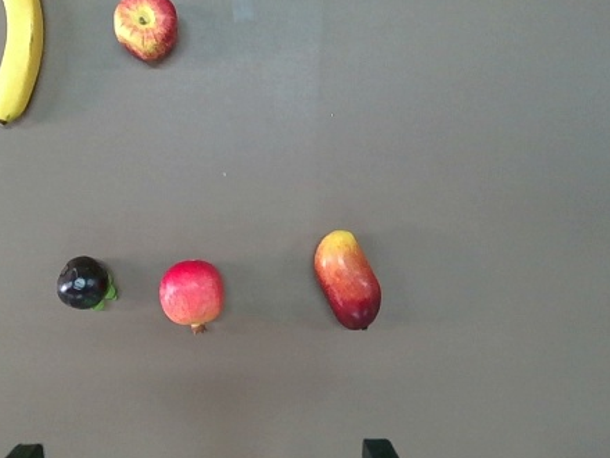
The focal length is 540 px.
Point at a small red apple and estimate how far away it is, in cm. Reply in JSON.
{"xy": [146, 21], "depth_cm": 56.9}
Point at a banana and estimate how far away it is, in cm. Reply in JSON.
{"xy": [20, 64], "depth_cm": 60.1}
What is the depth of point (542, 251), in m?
0.664
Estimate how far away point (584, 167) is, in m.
0.647
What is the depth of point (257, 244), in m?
0.666
